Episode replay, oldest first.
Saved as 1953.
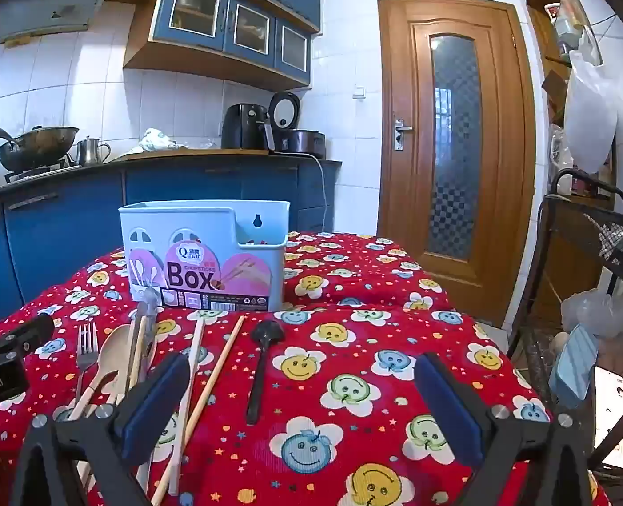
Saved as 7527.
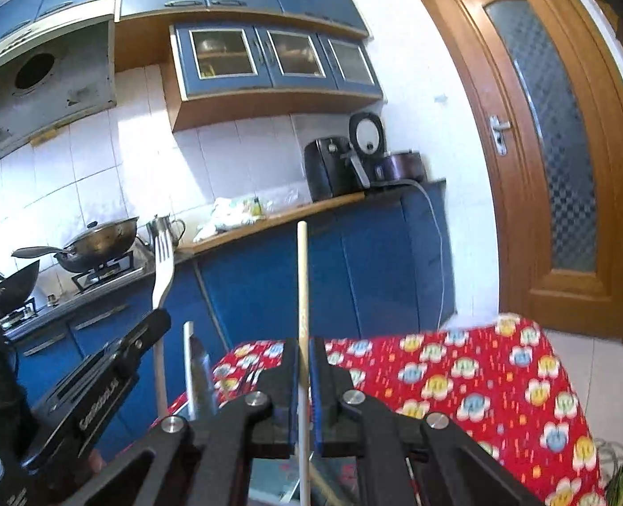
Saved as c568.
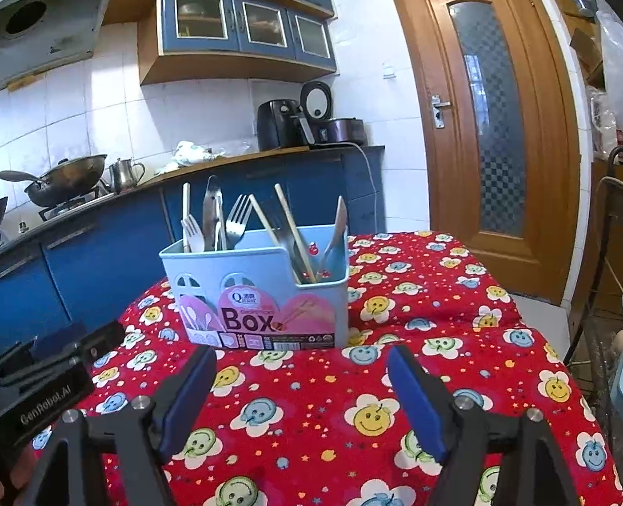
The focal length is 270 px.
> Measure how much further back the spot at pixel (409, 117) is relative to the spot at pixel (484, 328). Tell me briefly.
The spot at pixel (409, 117) is farther by 107.4 cm.
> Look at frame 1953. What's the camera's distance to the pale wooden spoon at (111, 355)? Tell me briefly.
16.6 cm from the camera.
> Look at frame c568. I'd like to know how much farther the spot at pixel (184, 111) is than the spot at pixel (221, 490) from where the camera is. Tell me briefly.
Around 100.6 cm, I think.
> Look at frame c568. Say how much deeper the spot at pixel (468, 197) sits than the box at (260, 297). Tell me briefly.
Around 99.9 cm, I think.
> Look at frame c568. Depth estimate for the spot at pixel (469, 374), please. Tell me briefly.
The camera is 18.1 cm from the spot at pixel (469, 374).
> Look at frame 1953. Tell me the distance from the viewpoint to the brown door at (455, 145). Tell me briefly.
Maybe 121.2 cm.
